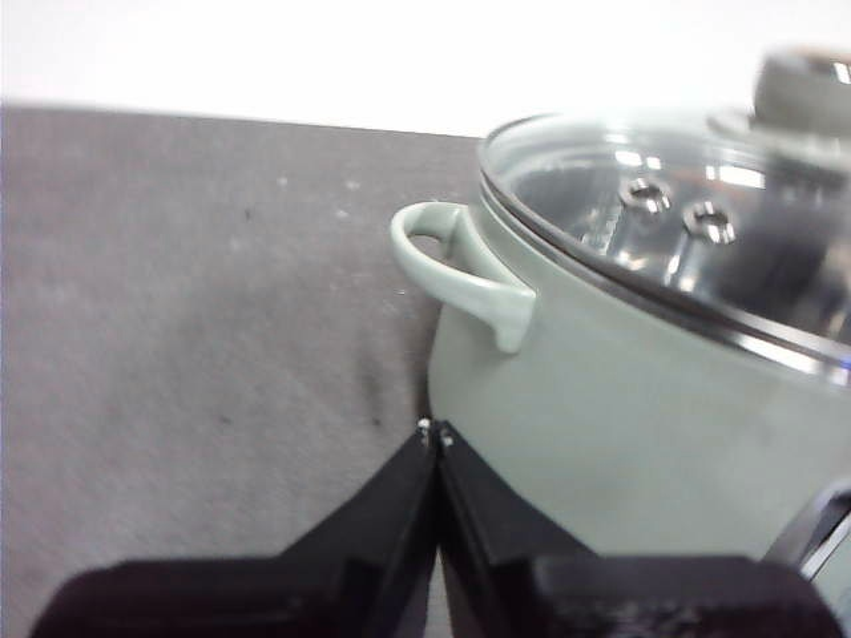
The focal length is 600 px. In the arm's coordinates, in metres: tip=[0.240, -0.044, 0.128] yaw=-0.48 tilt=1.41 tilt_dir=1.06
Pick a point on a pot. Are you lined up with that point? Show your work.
Pot: at (642, 279)
Where the gripper would land if it went straight down: below the picture
Gap right in the picture: about 0.054 m
Gap up in the picture: about 0.060 m
Picture right, in the arm's axes = (cos(yaw), sin(yaw)) = (cos(-0.48), sin(-0.48)) = (0.887, -0.462)
Picture up, in the arm's axes = (-sin(yaw), cos(yaw)) = (0.462, 0.887)
Move = gap right * picture right + gap up * picture up = 0.054 * (0.887, -0.462) + 0.060 * (0.462, 0.887) = (0.076, 0.028) m
Target = tip + move = (0.240, -0.044) + (0.076, 0.028) = (0.316, -0.016) m
Length of the move = sqrt(0.076^2 + 0.028^2) = 0.081 m
Lined up (within 0.02 m)? 0.081 >= 0.02, so no
